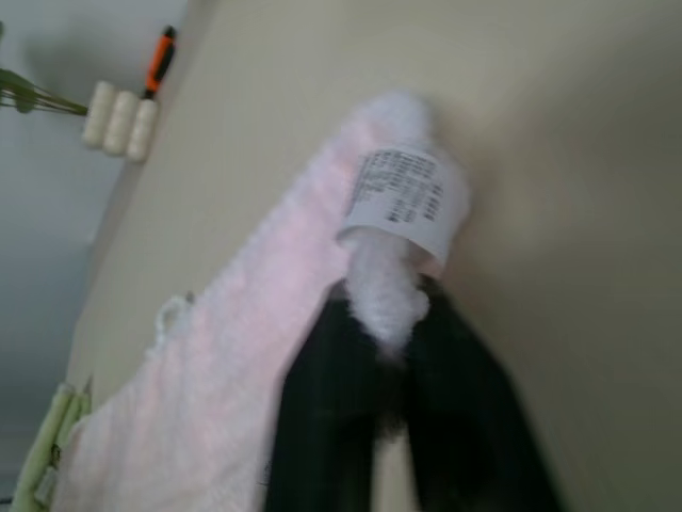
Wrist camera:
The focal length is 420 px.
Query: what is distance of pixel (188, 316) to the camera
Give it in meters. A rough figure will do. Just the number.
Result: 0.24
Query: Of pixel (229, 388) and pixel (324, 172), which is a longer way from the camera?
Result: pixel (229, 388)
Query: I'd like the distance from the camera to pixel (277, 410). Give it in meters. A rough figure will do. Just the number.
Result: 0.06
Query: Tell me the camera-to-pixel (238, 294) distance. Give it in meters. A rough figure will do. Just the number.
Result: 0.19
